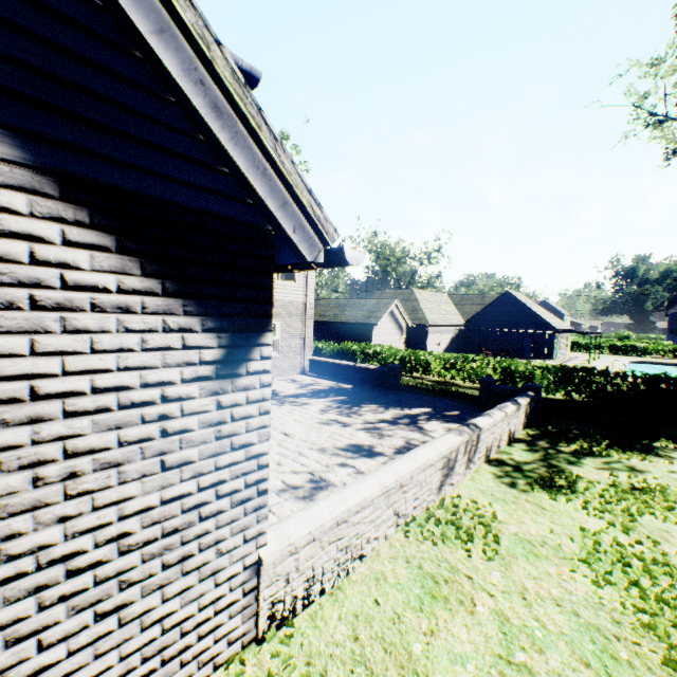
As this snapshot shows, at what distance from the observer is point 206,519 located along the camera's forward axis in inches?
99.7

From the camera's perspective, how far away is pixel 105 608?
6.80 ft

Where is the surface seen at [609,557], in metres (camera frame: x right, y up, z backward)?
(3.42, -2.77, -4.27)

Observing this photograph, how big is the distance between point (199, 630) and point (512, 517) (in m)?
4.39

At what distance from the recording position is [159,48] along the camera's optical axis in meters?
1.72

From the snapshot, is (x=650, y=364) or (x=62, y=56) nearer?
(x=62, y=56)

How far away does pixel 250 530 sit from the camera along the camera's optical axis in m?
2.83

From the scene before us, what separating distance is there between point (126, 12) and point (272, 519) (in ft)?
16.7

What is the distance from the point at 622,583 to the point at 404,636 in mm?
2743

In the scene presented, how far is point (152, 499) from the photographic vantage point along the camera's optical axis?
7.34 feet

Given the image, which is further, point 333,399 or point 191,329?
point 333,399

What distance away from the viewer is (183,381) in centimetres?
233

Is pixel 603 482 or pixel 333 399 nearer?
pixel 603 482

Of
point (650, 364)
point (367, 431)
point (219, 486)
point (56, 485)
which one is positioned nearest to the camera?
point (56, 485)

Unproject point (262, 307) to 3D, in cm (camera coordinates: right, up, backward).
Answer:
(-62, 26, -278)

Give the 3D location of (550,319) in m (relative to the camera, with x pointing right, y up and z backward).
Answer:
(24.75, 2.16, -39.50)

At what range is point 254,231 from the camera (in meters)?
2.67

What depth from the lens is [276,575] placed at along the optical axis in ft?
9.90

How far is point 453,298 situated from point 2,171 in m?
51.3

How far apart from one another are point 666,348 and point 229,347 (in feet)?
200

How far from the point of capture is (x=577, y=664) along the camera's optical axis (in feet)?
9.36

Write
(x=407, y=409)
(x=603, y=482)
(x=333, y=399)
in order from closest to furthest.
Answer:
(x=603, y=482), (x=407, y=409), (x=333, y=399)

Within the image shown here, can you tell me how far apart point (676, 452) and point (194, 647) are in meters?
10.8
